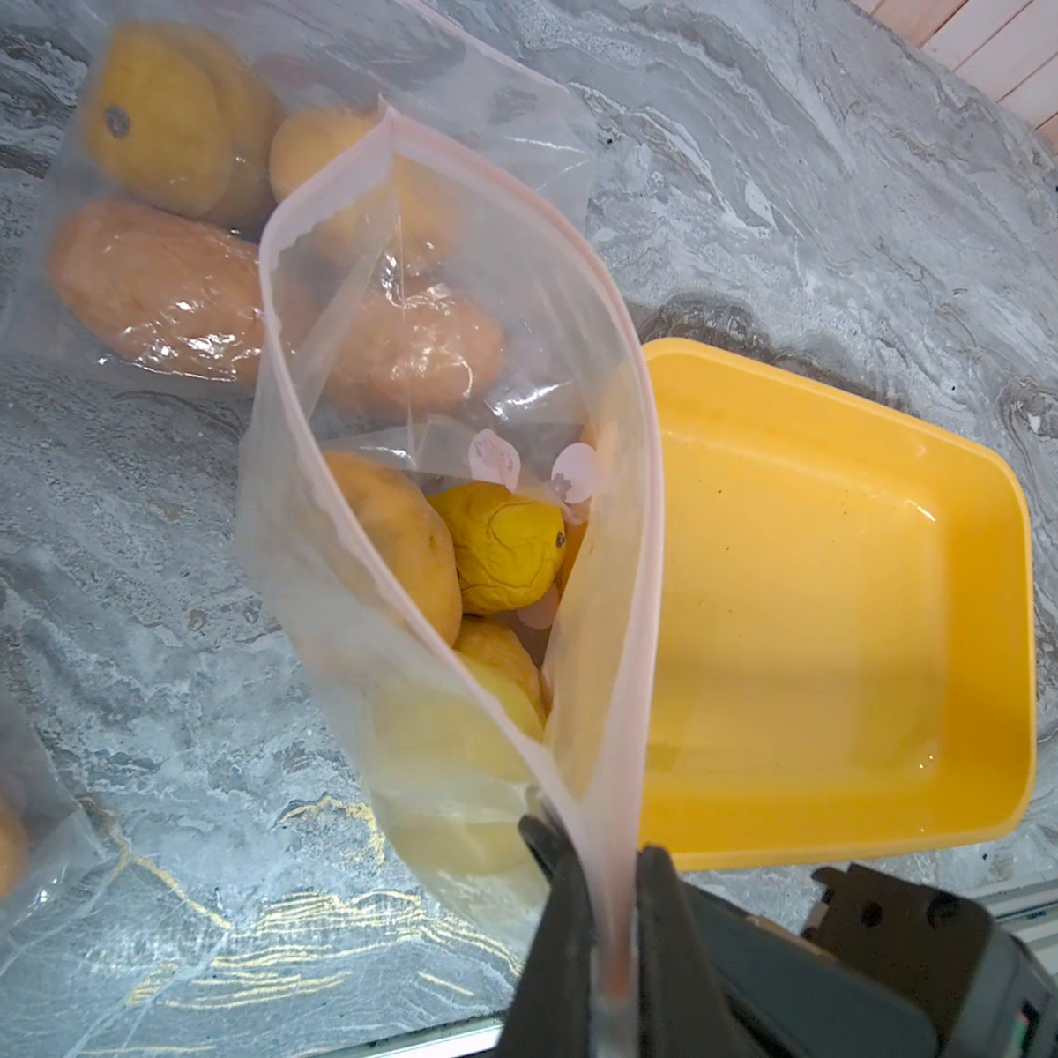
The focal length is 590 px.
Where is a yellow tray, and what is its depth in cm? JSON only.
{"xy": [844, 689], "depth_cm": 42.4}
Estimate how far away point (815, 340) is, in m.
0.449
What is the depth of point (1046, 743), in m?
0.532
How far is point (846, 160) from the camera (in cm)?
48.7
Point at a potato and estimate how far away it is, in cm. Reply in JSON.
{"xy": [156, 280], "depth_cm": 22.0}
